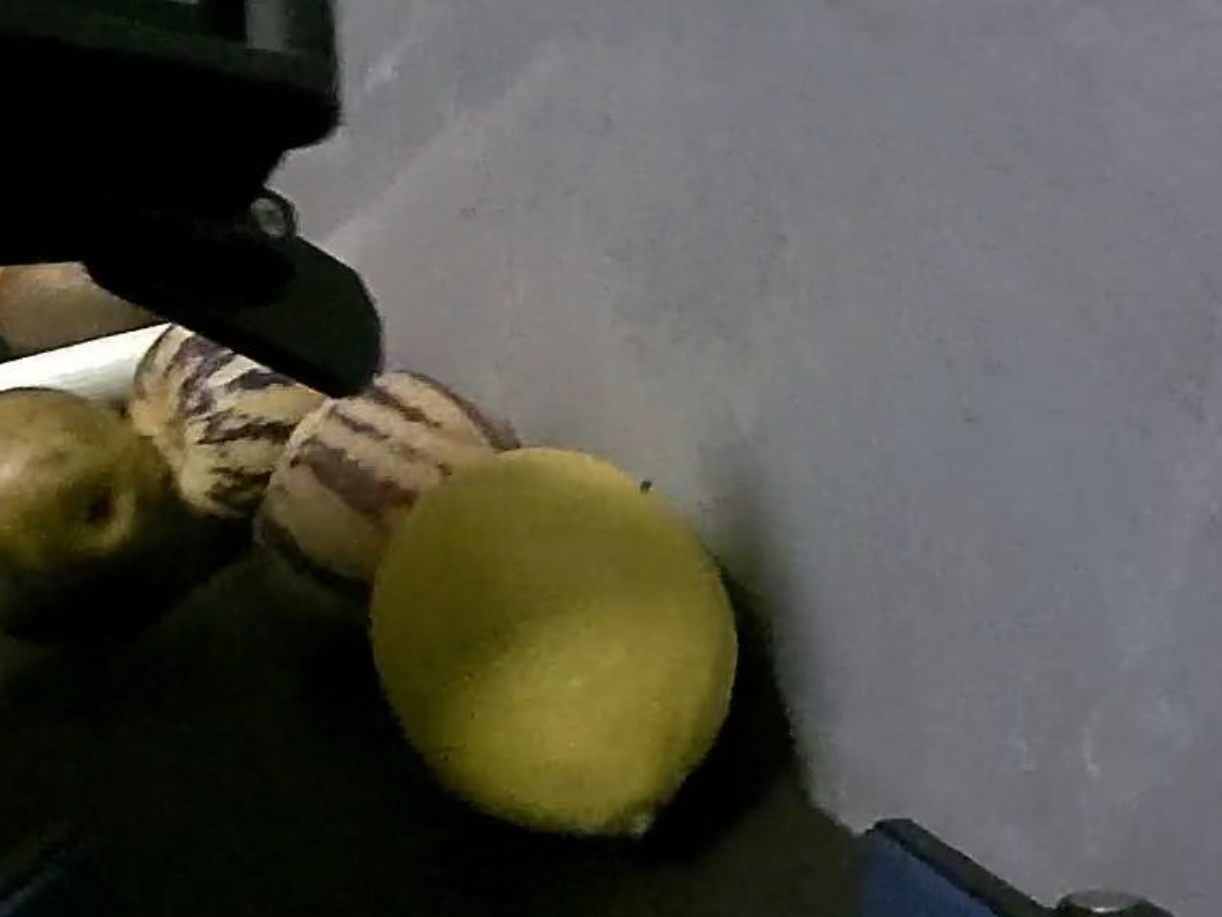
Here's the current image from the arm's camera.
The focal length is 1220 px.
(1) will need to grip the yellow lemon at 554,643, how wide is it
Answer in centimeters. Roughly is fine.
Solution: 6cm.
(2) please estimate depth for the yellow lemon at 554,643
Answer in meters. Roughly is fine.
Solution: 0.17m.
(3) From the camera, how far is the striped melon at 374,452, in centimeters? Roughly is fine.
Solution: 21cm.
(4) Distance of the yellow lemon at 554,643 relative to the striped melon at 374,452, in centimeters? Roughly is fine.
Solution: 6cm.
